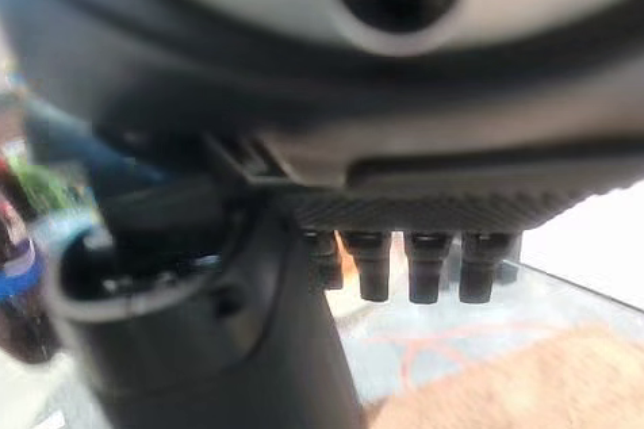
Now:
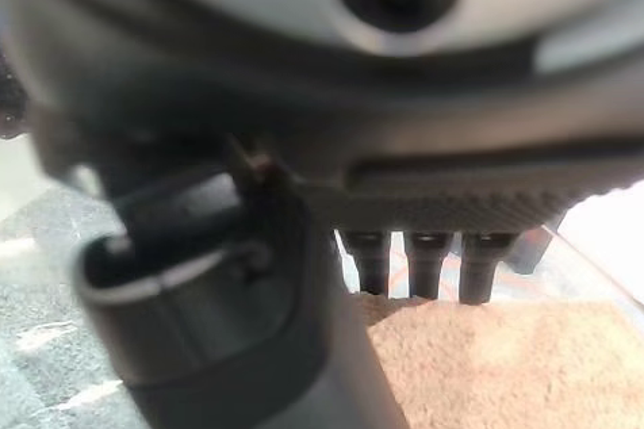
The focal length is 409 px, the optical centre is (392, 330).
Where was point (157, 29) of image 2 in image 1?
on the gripper
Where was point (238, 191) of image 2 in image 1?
on the gripper
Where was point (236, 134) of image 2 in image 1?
on the gripper
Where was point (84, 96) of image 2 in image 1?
on the gripper
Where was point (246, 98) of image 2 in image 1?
on the gripper
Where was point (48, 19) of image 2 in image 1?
on the gripper
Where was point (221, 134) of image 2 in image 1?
on the gripper
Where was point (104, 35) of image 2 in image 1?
on the gripper
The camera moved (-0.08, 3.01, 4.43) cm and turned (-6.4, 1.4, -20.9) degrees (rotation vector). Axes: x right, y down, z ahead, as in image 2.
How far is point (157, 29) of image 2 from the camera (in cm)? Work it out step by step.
In image 1: it moves with the camera, so can't triangulate
Estimated depth ≈ 4.1 cm
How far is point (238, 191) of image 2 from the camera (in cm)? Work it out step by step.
In image 1: it moves with the camera, so can't triangulate
Estimated depth ≈ 4.8 cm
